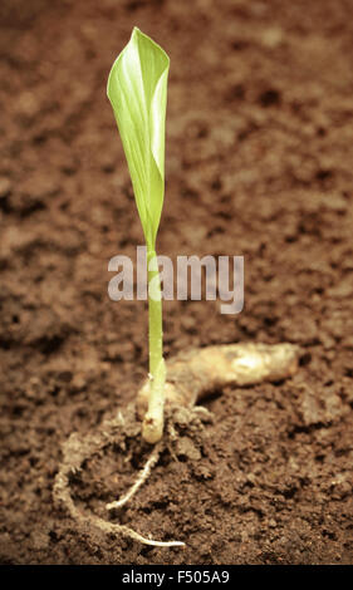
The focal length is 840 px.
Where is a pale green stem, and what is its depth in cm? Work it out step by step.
Location: (155, 357)
Edges: (155, 251), (155, 442)
Apparent size = 442 - 251 = 191 px
True size ≈ 6.0 cm
Distance from the camera = focal length * true size / apparent size = 840 * 6.0 / 191 = 26.4 cm
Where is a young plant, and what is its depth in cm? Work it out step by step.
Location: (148, 182)
Edges: (137, 32), (160, 438)
Apparent size = sqrt((160 - 137)^2 + (438 - 32)^2) = 407 px
True size ≈ 11.5 cm
Distance from the camera = focal length * true size / apparent size = 840 * 11.5 / 407 = 23.7 cm
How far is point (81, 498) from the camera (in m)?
0.27
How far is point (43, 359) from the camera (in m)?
0.32
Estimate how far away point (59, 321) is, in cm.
32.9
